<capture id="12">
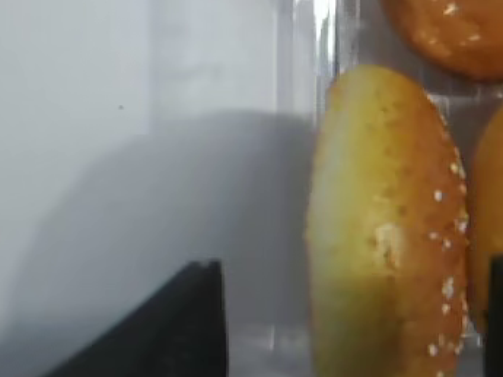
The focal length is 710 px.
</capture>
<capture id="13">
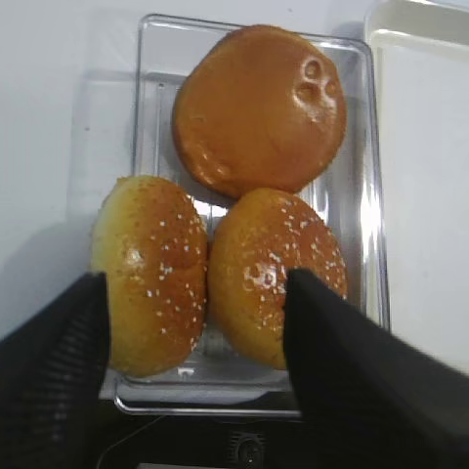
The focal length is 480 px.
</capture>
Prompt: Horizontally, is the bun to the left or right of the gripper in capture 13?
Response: Left

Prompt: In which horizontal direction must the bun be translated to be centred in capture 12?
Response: Left

